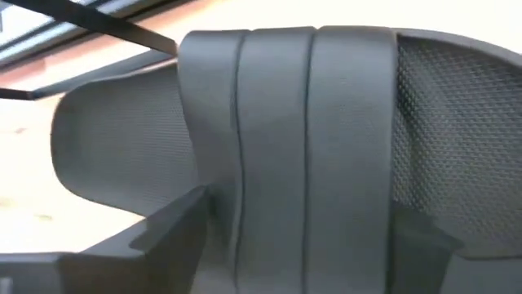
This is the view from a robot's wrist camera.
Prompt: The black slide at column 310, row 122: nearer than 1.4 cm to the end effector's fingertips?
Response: no

